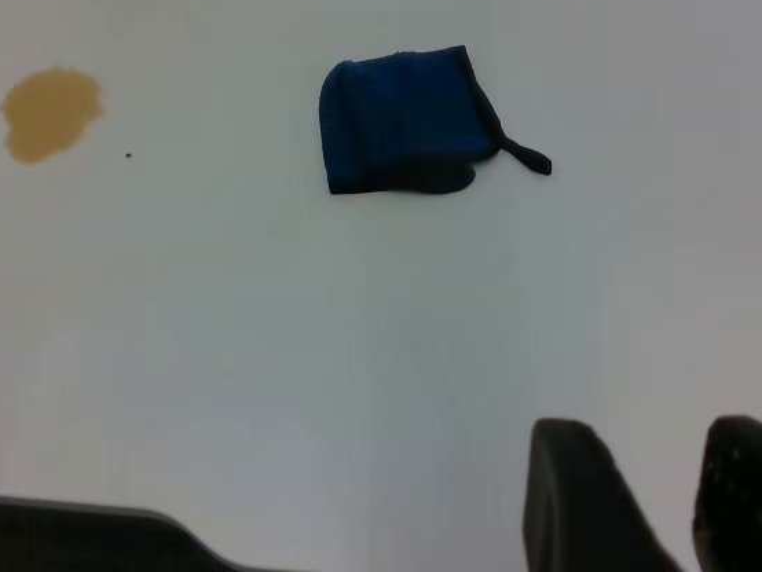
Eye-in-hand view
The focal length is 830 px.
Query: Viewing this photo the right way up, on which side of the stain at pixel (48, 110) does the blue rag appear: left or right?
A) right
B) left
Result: A
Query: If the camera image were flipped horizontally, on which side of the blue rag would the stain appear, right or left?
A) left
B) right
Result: B
